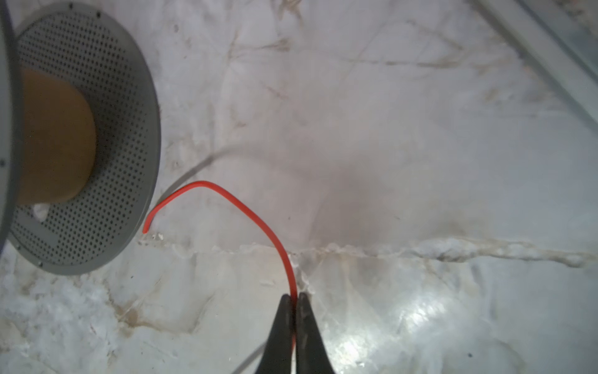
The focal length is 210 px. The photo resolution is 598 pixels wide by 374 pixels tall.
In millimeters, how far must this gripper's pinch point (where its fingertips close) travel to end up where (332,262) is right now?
35

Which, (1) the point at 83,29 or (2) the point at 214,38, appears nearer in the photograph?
(2) the point at 214,38

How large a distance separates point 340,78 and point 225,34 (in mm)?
80

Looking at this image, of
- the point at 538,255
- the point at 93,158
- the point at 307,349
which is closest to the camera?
the point at 307,349

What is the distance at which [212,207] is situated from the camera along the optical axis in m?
0.138

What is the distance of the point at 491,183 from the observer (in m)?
0.100

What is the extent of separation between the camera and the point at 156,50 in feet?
0.485

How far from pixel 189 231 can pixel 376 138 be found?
5.12 inches

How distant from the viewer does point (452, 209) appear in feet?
0.343

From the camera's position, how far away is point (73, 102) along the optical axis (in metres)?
0.152

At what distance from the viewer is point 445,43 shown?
0.105 meters

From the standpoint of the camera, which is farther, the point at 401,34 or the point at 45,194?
the point at 45,194

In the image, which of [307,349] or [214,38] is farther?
[214,38]

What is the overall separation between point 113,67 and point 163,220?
0.374ft

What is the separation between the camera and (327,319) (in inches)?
4.74

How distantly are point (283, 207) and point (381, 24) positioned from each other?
0.351ft

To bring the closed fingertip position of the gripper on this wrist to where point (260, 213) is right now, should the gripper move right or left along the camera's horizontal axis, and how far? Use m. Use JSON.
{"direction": "left", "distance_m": 0.019}

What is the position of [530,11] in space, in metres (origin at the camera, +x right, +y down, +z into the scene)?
(0.111, -0.076, 0.099)

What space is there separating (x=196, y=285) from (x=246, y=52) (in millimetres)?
146

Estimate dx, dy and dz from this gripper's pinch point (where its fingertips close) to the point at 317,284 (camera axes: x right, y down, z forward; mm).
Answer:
(15, 4, 27)

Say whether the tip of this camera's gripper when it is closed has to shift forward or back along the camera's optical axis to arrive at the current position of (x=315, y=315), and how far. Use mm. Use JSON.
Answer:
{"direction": "forward", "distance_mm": 28}

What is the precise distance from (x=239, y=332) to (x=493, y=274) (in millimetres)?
142

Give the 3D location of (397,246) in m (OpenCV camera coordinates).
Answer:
(0.055, 0.030, 0.111)

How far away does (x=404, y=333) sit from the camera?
4.35 inches

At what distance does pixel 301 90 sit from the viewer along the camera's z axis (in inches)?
4.82

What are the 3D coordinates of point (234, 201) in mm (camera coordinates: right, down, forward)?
(-38, 10, 134)

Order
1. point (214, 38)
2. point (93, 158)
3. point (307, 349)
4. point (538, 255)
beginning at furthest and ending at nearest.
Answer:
1. point (93, 158)
2. point (214, 38)
3. point (538, 255)
4. point (307, 349)
